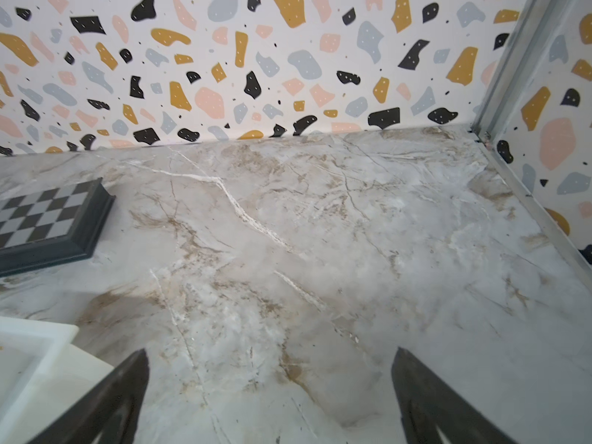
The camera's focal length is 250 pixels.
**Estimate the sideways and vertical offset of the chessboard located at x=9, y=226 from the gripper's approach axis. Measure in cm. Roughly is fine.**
left 36 / down 8

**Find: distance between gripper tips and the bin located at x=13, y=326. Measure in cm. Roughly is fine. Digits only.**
23

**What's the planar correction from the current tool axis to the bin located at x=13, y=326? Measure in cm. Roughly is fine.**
left 20 / down 7

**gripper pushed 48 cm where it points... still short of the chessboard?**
no

